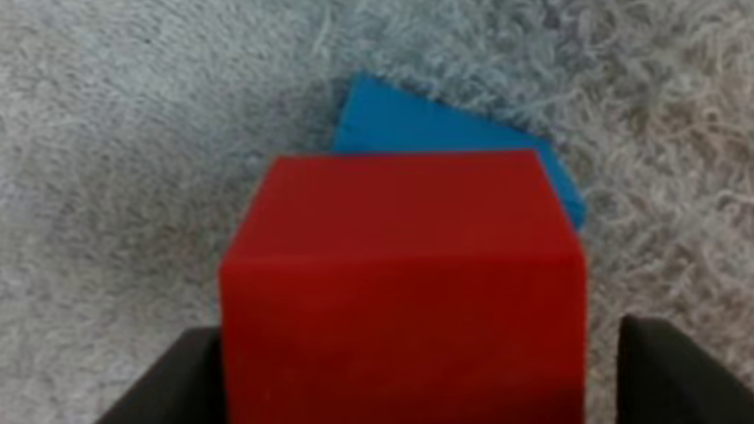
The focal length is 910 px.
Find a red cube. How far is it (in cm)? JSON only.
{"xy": [403, 290], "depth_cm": 10.0}
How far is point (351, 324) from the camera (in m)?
0.10
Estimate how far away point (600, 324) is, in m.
0.18
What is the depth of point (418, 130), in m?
0.16
